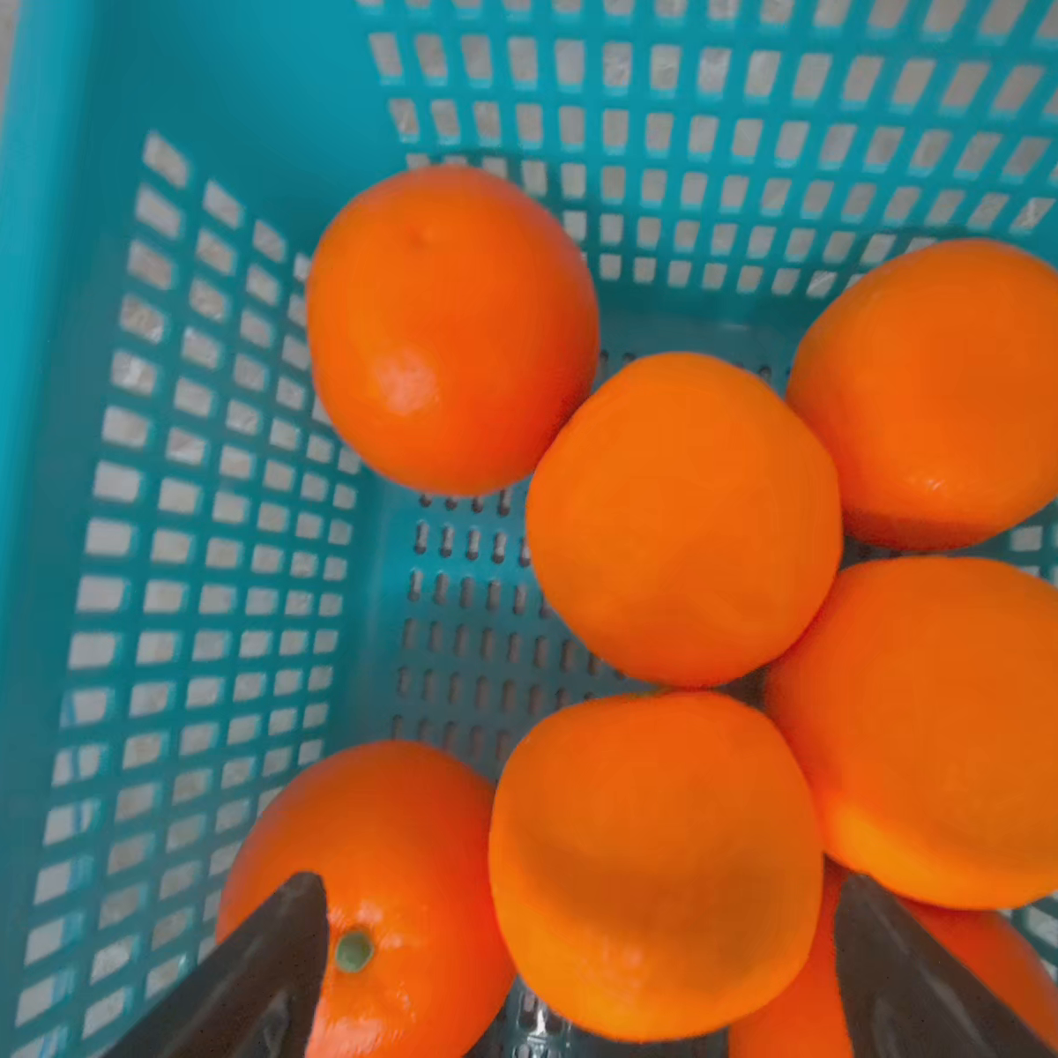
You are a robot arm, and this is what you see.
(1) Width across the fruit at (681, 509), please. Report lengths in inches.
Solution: Around 2.9 inches.
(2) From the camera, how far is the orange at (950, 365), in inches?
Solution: Around 5.4 inches.
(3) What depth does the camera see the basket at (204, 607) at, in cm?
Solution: Around 15.9 centimetres.
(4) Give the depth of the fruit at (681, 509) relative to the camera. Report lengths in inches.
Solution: Around 5.3 inches.
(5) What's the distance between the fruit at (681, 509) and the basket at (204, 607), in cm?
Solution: Around 12.8 centimetres.
